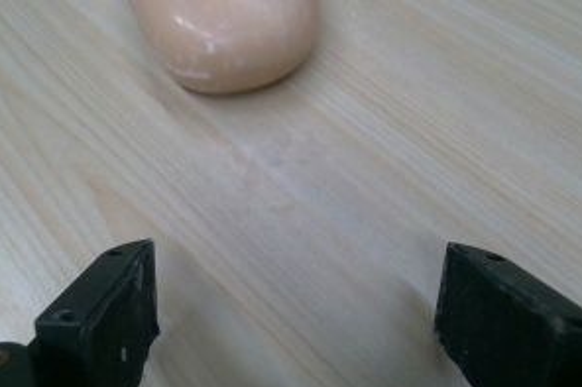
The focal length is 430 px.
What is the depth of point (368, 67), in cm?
13.8
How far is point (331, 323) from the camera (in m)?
0.109
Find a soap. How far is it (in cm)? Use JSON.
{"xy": [232, 38], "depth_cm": 11.7}
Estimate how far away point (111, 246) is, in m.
0.119
